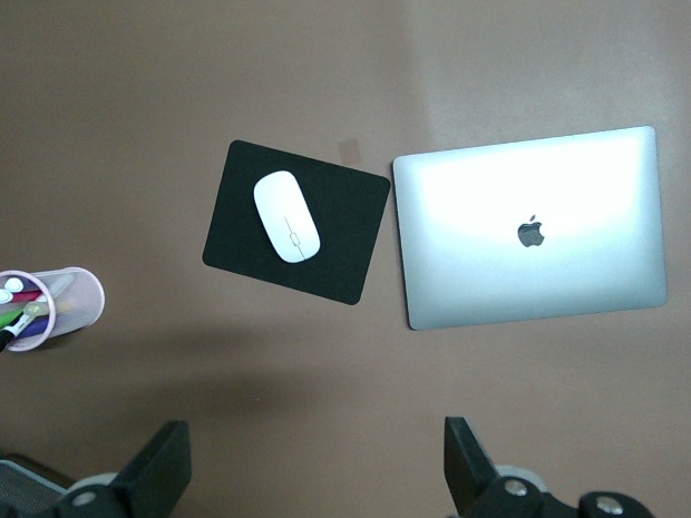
Operator: The point at column 466, row 37 — depth? Use a full sentence.
Robot: Looking through the camera, the point at column 466, row 37 is about 50.9 cm away.
Operator: i need the depth for the point at column 245, row 143
Use a full sentence.
Robot: Measured from the camera, the point at column 245, row 143 is 53.7 cm away.
Operator: I need the actual distance from the point at column 454, row 107 to the point at column 602, row 62, not the on-screen one. Use a full sentence.
Robot: Measured in 3D, the distance from the point at column 454, row 107 to the point at column 602, row 62 is 17.5 cm.
Operator: Give me the depth of the point at column 602, row 62. Use a full sentence.
Robot: The point at column 602, row 62 appears at a camera distance of 49.8 cm.
Operator: Depth reading at the point at column 454, row 107? Use a full sentence.
Robot: The distance between the lens and the point at column 454, row 107 is 51.5 cm.
